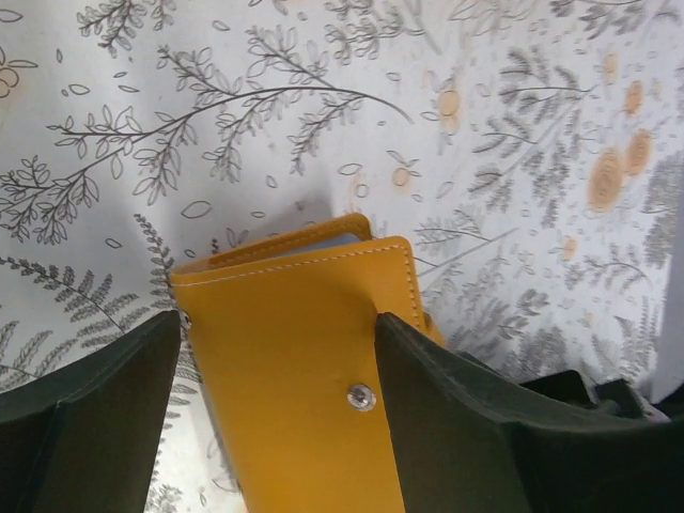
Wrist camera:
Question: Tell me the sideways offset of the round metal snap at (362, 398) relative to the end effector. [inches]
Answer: 1.1 in to the right

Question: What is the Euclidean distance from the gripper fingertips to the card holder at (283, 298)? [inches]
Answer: about 0.4 in

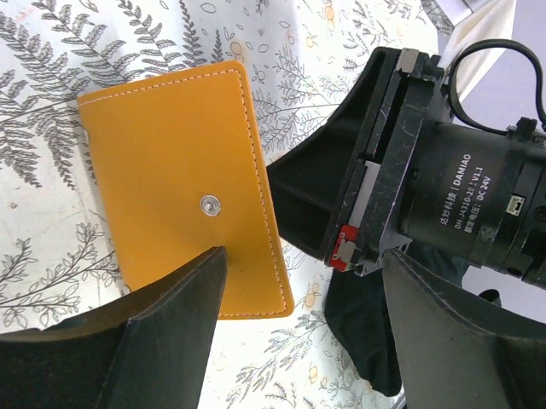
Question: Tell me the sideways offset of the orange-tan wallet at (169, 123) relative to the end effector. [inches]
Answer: 2.0 in to the left

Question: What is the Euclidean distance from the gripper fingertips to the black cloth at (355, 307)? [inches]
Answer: about 6.8 in

